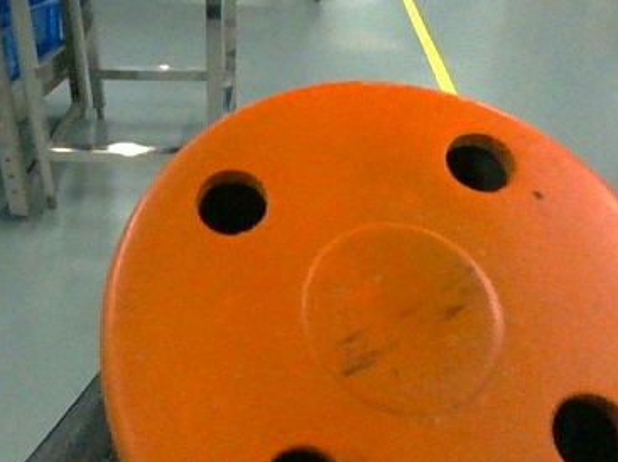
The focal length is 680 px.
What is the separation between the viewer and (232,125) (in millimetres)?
88

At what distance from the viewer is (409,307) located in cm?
7.9

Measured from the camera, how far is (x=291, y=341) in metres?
0.08

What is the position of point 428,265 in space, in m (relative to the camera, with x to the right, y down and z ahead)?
(0.014, 0.004, 0.082)

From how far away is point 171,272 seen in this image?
0.262 ft

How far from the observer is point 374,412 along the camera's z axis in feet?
0.25

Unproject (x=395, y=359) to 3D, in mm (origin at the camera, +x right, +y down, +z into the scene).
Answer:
(9, 14, 78)

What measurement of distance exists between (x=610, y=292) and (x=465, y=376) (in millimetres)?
20

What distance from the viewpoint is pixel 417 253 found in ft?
0.27

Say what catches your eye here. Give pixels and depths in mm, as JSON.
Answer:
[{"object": "round orange cap", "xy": [407, 341], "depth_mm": 78}]

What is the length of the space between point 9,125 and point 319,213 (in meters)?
1.72

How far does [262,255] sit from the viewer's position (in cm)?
8.2

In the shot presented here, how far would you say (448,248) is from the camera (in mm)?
83

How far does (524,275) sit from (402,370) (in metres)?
0.02

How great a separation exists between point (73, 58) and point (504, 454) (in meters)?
2.30
